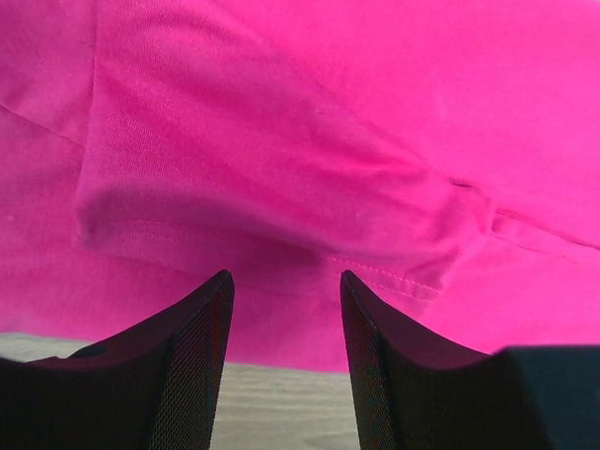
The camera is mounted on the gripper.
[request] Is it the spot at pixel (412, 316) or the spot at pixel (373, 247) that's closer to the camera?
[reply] The closer one is the spot at pixel (373, 247).
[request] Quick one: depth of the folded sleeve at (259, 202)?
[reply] The camera is 14.8 centimetres from the folded sleeve at (259, 202).
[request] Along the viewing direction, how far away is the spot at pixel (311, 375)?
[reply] Looks like 20.6 centimetres.
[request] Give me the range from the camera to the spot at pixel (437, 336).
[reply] Roughly 8.5 centimetres.
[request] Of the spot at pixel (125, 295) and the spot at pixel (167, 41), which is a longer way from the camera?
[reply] The spot at pixel (125, 295) is deeper.
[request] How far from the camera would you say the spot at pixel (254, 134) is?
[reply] It's about 14.8 centimetres away.
